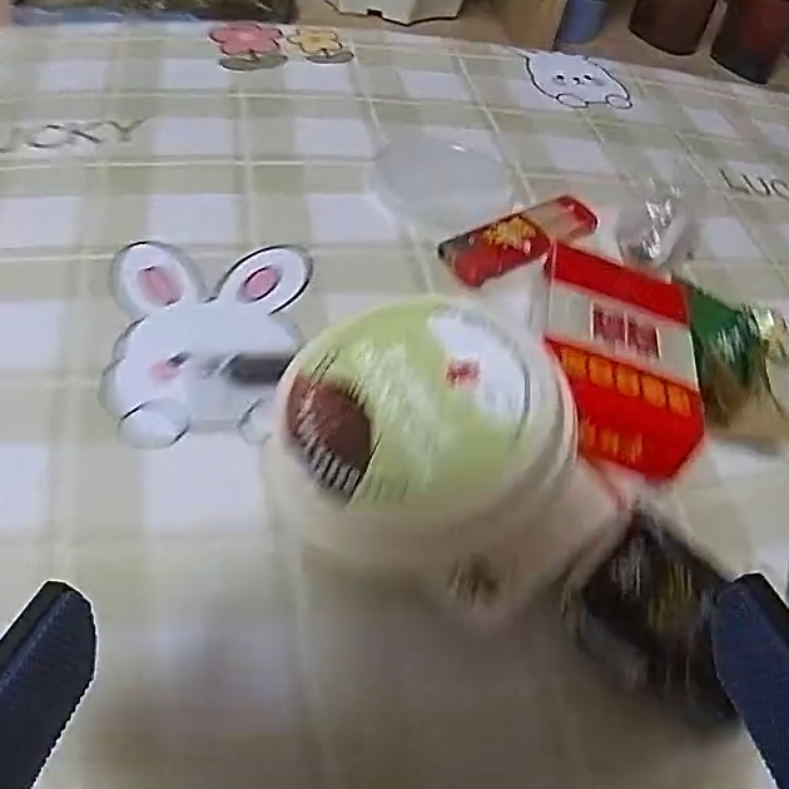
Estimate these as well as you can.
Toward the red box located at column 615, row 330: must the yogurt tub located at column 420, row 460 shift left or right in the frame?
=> right
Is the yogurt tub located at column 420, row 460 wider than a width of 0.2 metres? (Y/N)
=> N
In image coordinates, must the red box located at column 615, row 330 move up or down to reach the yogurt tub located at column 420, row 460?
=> down
